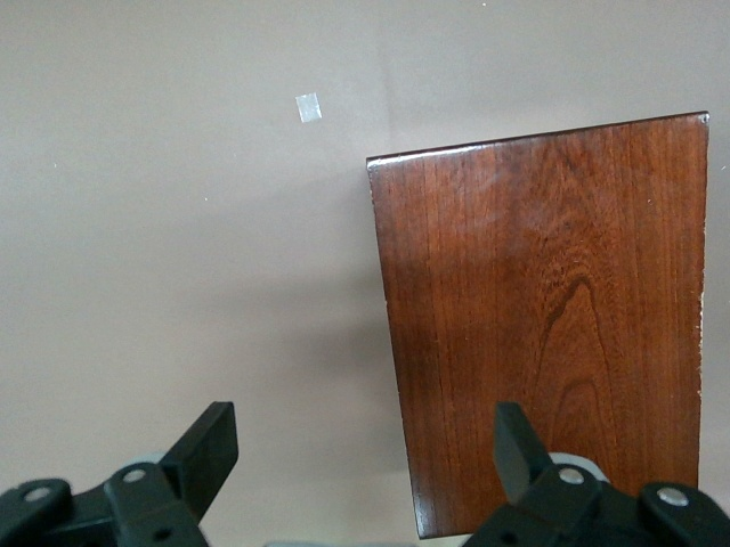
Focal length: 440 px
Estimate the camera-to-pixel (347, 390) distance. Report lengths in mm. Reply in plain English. It's 593 millimetres away.
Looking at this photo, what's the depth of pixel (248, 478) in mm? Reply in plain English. About 621 millimetres from the camera.
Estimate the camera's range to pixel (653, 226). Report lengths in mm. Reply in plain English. The camera is 341 millimetres from pixel (653, 226).
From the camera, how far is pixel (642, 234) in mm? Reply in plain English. Roughly 342 millimetres from the viewpoint.
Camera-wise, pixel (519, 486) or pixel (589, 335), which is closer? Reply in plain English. pixel (519, 486)
